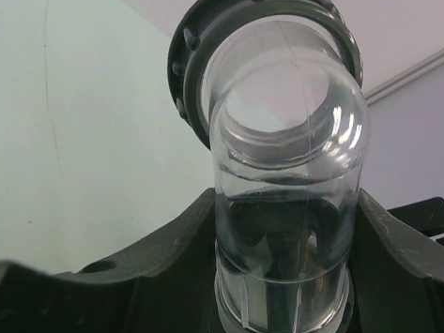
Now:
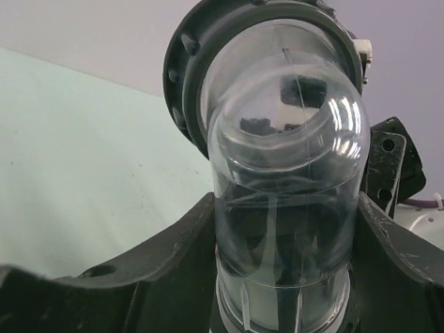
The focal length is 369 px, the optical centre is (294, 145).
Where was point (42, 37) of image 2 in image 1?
hidden
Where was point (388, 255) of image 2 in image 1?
on the gripper
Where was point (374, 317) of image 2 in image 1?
on the gripper
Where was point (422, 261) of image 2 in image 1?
on the gripper
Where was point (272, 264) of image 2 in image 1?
moved
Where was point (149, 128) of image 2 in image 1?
hidden
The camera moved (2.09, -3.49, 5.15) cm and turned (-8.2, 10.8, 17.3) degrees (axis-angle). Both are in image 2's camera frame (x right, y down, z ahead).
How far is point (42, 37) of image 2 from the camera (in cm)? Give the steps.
Match in image 1: hidden, so can't triangulate
Estimated depth: about 53.9 cm
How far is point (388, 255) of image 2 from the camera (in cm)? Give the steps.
Match in image 1: it moves with the camera, so can't triangulate
Estimated depth: about 8.3 cm
